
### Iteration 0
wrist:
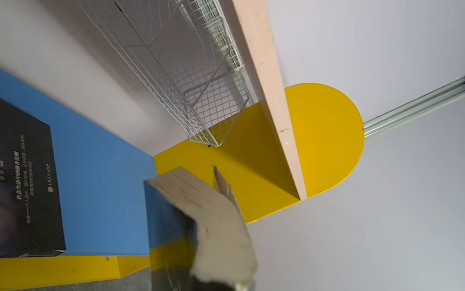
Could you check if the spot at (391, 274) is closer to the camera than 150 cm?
yep

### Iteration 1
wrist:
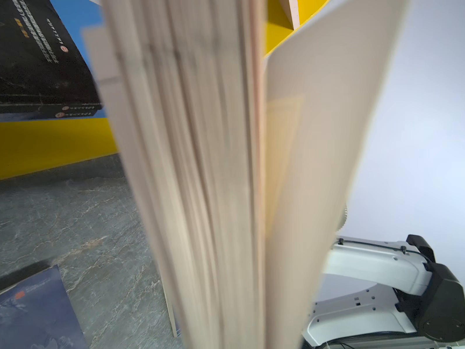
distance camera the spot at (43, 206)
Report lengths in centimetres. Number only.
28.0
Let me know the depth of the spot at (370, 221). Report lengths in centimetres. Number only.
67.1

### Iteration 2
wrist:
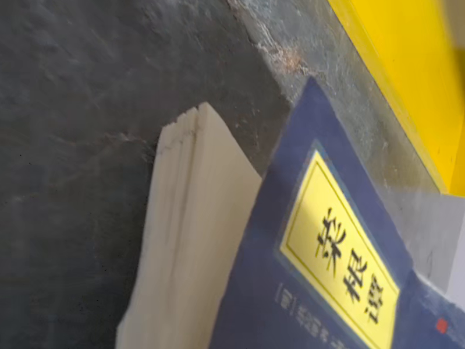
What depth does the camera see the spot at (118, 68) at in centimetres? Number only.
11.9
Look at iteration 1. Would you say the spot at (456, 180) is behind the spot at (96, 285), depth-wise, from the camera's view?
yep

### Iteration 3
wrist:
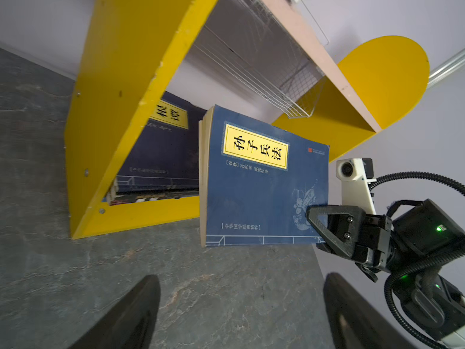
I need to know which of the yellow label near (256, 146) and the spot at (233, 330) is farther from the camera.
spot at (233, 330)
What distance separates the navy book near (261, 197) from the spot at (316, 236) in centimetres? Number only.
10.5
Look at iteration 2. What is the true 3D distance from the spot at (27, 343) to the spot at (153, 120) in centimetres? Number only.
6.8
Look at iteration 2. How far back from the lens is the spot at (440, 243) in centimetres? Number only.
57.0
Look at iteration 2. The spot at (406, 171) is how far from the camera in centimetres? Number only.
36.9
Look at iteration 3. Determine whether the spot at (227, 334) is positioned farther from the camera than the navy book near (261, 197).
yep
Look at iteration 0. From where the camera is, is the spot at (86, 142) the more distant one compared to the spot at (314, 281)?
nope
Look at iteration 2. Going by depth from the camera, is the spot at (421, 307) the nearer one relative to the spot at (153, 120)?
nope
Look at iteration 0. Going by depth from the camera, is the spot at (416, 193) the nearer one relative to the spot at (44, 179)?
nope
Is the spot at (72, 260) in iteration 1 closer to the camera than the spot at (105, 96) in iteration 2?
nope
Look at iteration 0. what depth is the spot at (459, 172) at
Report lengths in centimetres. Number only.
78.1
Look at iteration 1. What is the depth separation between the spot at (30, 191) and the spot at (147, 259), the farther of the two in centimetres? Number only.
9.3
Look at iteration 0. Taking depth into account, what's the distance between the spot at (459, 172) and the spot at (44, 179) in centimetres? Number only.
93.4
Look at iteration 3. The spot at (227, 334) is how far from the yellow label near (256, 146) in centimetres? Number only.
38.9
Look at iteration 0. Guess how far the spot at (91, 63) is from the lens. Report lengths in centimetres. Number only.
51.0
